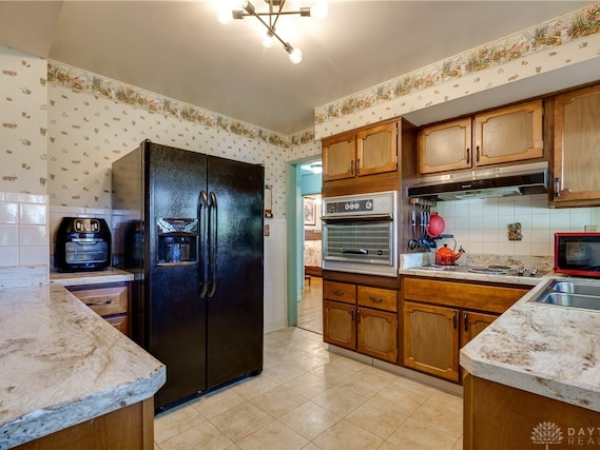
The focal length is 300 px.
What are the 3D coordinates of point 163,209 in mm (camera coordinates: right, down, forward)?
(-881, -103, 1987)

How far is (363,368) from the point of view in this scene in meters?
2.58

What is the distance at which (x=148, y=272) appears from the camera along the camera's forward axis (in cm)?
192

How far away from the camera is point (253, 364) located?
242 cm

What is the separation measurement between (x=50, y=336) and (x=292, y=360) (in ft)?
7.33

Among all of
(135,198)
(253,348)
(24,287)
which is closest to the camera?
(24,287)

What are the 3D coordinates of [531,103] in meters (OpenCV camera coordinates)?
(1.62, -0.85, 2.03)

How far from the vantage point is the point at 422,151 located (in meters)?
2.59

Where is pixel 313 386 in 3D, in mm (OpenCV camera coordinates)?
(109, 1235, 2290)

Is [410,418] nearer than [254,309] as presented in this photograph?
Yes

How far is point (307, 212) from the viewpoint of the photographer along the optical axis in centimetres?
773

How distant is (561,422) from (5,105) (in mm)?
2623

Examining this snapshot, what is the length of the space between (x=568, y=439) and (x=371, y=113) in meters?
2.48

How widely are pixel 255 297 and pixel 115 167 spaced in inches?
60.2

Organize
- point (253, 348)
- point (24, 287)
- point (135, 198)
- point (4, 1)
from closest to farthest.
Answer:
point (4, 1), point (24, 287), point (135, 198), point (253, 348)

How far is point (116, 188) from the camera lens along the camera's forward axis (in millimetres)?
2431

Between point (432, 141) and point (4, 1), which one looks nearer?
point (4, 1)

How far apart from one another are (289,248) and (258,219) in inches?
55.8

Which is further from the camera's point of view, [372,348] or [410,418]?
[372,348]

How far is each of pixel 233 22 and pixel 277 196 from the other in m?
2.15

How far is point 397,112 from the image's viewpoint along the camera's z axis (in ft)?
7.99

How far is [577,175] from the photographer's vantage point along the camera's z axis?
185 centimetres

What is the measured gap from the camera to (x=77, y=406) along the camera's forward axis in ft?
1.72
